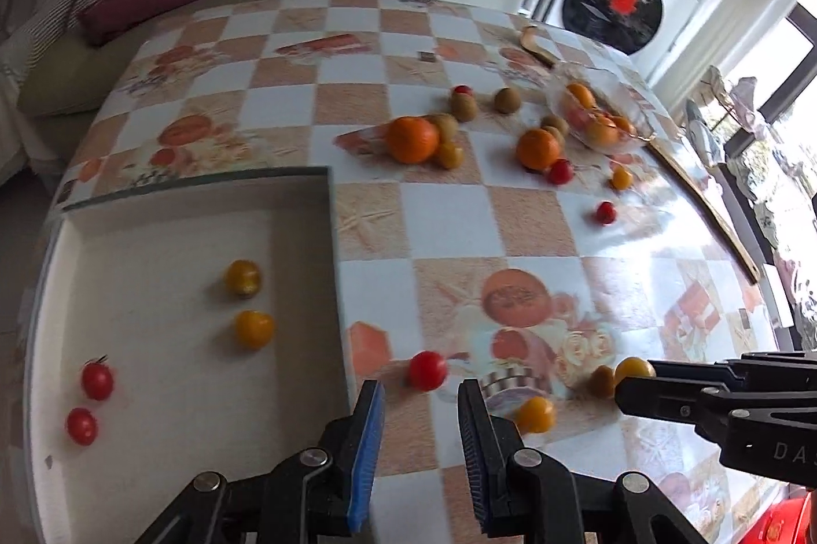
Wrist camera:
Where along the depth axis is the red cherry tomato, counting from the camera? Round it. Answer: 0.18 m
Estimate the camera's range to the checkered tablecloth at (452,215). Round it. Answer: 0.25 m
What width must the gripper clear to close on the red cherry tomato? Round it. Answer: 0.02 m
